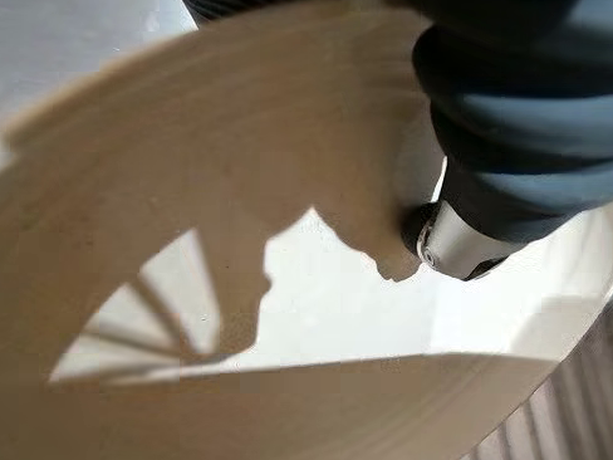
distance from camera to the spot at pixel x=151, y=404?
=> 11.8 centimetres
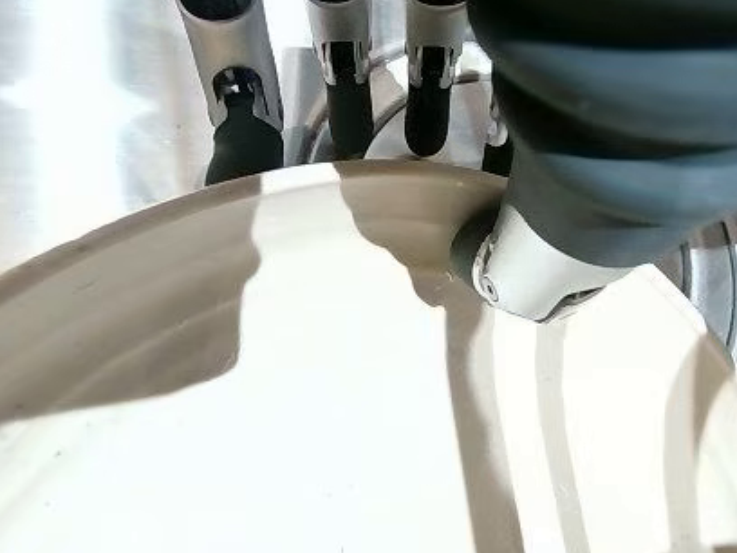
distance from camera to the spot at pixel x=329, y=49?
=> 14.7 centimetres
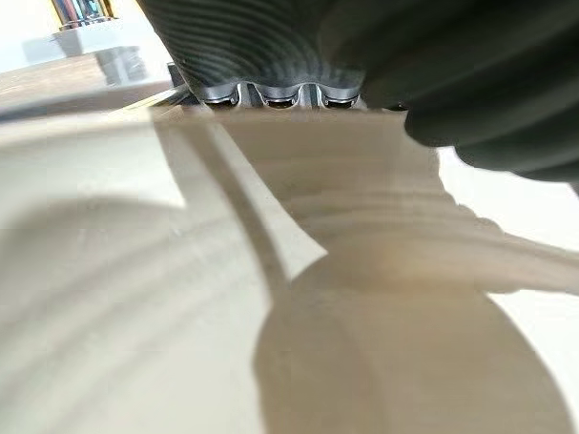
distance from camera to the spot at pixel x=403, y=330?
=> 8.7 centimetres
